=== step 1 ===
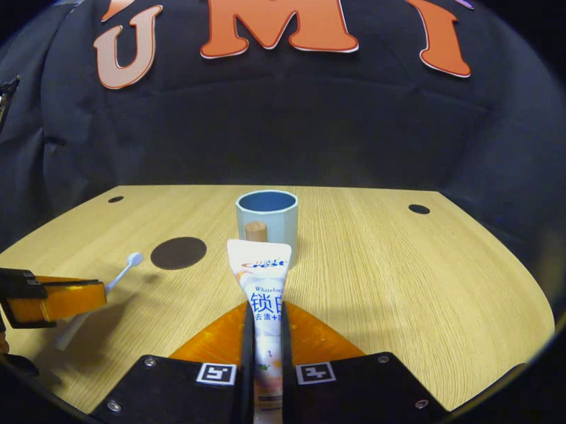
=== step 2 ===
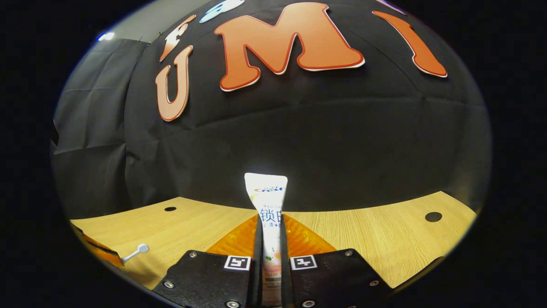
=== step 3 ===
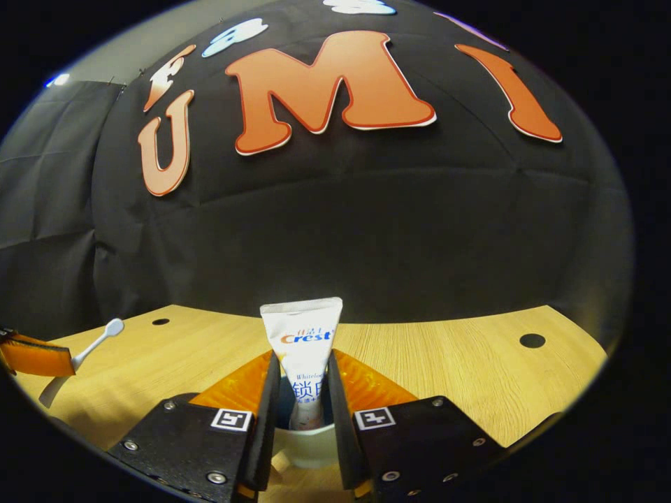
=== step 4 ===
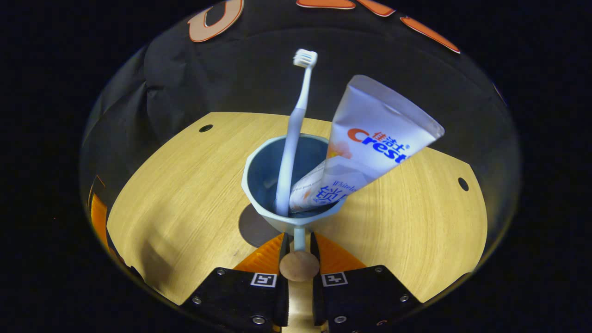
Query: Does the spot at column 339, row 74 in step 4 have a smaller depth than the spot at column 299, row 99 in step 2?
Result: yes
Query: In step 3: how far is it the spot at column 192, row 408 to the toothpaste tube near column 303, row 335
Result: 0.080 meters
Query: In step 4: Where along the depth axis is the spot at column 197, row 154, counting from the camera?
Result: 0.317 meters
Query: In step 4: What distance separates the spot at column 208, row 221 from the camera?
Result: 0.211 meters
